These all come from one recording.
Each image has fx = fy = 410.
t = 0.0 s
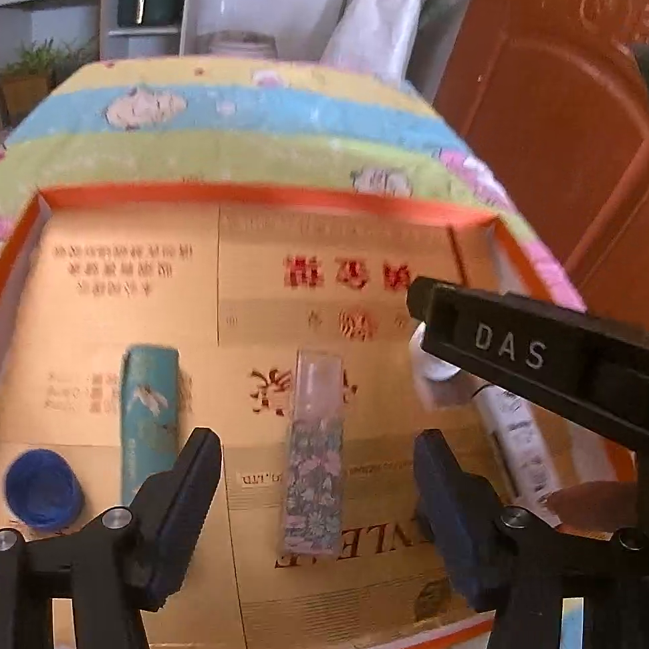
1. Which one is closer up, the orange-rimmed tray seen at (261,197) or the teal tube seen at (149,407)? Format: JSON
{"result": "teal tube"}
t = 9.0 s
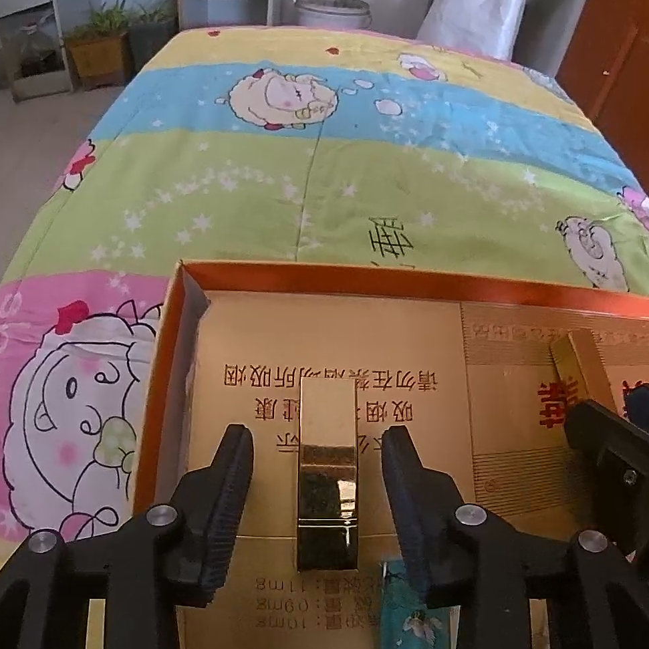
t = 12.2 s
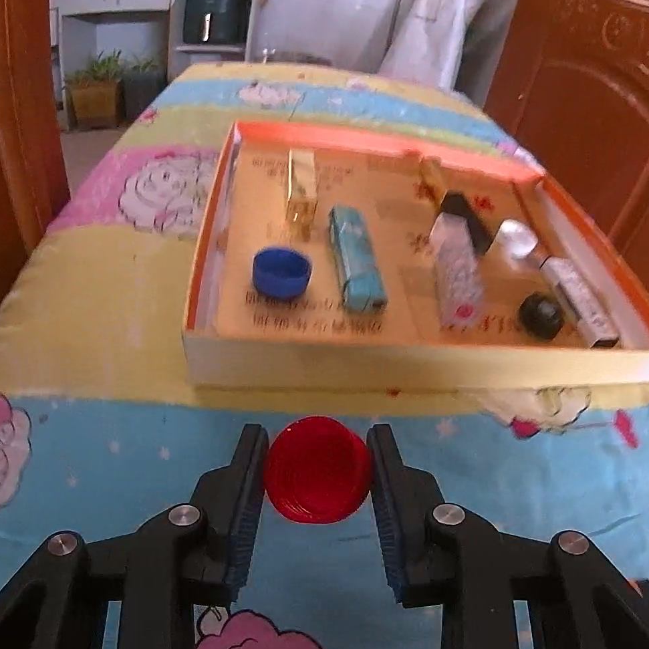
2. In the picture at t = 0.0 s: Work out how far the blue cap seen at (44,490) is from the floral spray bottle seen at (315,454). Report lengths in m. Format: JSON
{"result_m": 0.101}
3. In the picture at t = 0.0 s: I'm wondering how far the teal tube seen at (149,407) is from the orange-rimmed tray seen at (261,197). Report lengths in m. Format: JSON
{"result_m": 0.136}
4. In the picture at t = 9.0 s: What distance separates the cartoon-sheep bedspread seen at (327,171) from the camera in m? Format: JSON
{"result_m": 0.229}
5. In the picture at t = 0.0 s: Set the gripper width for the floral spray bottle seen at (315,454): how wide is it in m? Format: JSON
{"result_m": 0.021}
